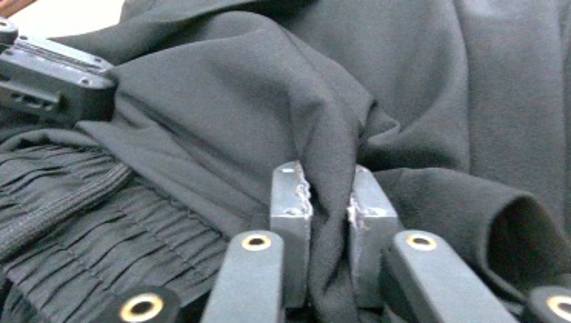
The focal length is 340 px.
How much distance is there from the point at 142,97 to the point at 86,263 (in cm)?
6.8

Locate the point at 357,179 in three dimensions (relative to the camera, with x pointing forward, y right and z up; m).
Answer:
(0.092, 0.020, -0.005)

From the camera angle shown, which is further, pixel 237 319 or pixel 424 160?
pixel 424 160

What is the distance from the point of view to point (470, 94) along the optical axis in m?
0.12

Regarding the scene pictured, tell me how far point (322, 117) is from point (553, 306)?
0.06 meters

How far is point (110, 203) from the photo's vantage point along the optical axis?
0.364 feet

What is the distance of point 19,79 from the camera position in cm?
13.6

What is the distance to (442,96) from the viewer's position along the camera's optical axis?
0.365 ft

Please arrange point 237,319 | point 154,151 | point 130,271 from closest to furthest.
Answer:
point 237,319 → point 130,271 → point 154,151

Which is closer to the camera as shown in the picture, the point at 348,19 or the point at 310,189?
the point at 310,189

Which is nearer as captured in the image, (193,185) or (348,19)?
(193,185)

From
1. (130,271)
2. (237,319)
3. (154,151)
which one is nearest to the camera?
(237,319)

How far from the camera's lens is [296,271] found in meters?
0.08

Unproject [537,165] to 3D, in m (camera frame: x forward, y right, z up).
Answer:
(0.102, 0.079, -0.001)

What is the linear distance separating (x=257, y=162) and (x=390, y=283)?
2.22 inches

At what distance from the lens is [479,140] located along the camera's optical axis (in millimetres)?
110

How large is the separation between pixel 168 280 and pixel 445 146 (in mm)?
90

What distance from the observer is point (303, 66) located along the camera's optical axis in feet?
0.34

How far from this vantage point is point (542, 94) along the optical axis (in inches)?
4.16

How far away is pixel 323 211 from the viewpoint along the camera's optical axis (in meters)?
0.09

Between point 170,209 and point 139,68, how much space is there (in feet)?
0.21

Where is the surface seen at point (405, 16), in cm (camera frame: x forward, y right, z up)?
(14.7, 5.3, 6.4)

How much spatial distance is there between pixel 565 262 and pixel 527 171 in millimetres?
32
